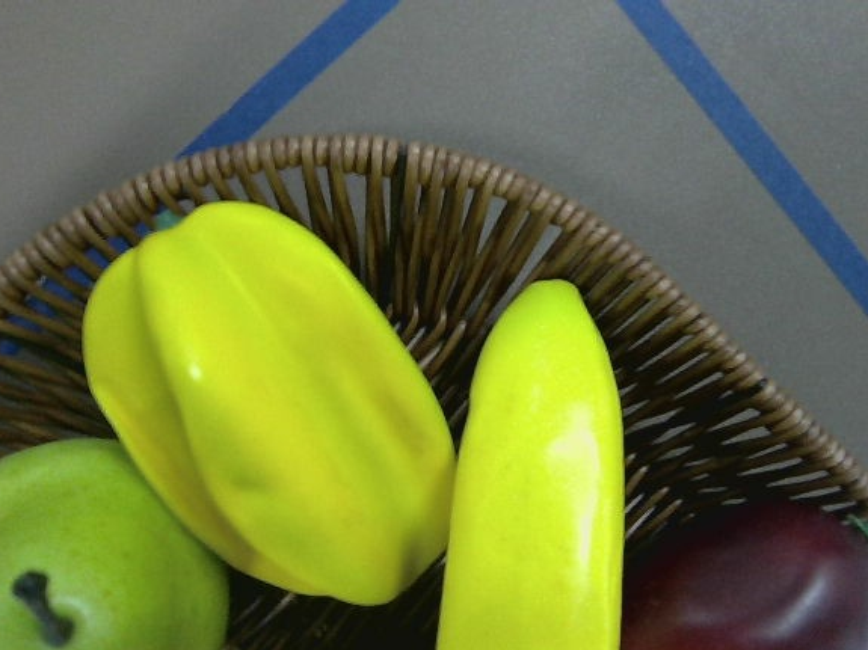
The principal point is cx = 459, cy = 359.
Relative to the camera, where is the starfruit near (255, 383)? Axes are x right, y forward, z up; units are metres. (-0.039, 0.135, -0.005)
